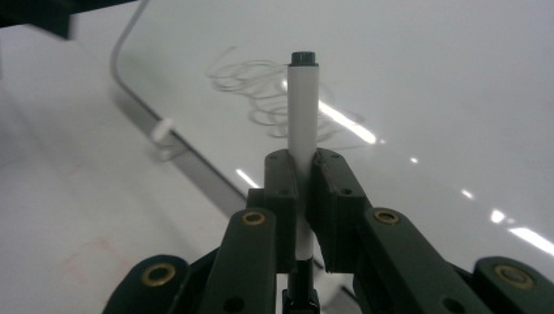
shallower of the spot at (515, 67) and the spot at (32, 166)	the spot at (515, 67)
the spot at (37, 51) distance from the spot at (535, 72)	47cm
d(the spot at (515, 67), the spot at (32, 166))	34cm
the spot at (37, 51) rearward offset from the spot at (371, 59)	16cm
